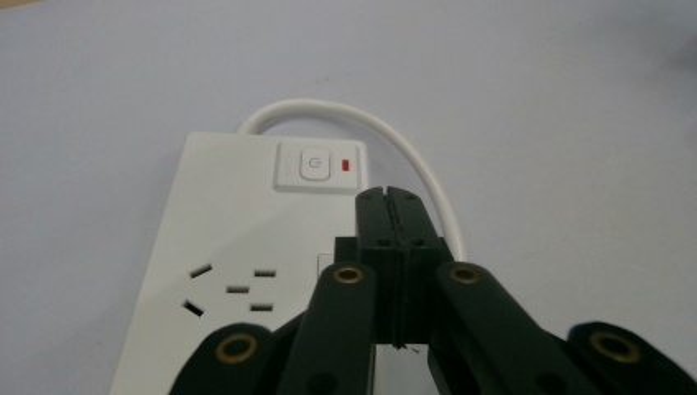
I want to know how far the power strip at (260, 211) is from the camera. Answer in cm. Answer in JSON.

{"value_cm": 14.8}

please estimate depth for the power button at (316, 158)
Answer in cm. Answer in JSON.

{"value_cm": 16.4}

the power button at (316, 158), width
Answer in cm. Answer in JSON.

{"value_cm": 1.3}

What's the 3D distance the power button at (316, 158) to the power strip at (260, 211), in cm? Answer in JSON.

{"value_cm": 3.6}

